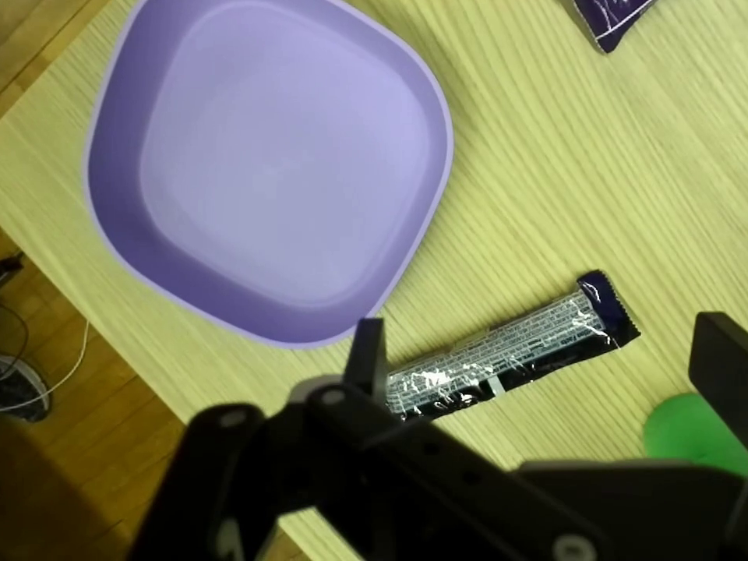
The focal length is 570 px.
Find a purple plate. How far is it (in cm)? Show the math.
Location: (287, 171)
Endpoints: (102, 88), (428, 224)
Apparent size = √((428 − 102)² + (224 − 88)²) = 353 px
Physical size ≈ 18.5 cm
Distance from the camera = focal length × physical size ÷ apparent size = 570 × 18.5 ÷ 353 = 29.9 cm
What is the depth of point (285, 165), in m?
0.327
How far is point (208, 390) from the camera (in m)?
0.369
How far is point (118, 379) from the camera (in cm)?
121.4
